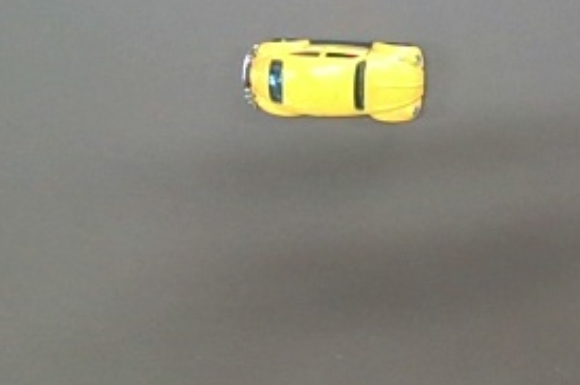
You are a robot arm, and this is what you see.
> narrower than 3 inches, the car?
A. Yes
B. No
A. Yes
> How long is the car in reality?
A. 4.4 inches
B. 9.4 inches
C. 2.0 inches
A. 4.4 inches
> Camera-to-car range?
A. 88.8 inches
B. 40.8 inches
C. 18.8 inches
C. 18.8 inches
